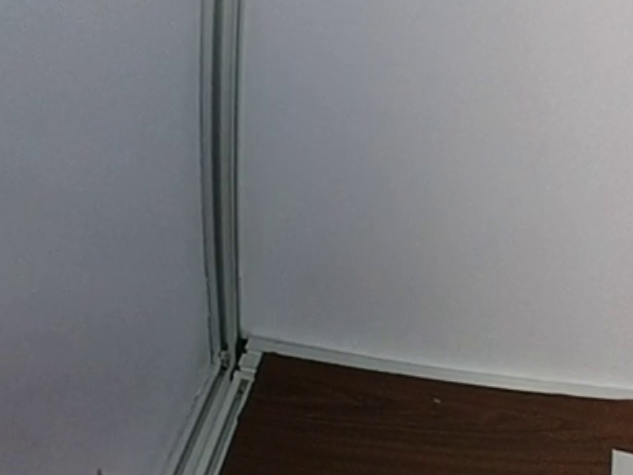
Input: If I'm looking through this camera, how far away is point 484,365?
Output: 62.2 centimeters
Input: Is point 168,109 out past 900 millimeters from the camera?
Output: No
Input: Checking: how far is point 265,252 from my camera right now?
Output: 60.5 centimeters
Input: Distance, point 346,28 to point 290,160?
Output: 14.3 centimeters
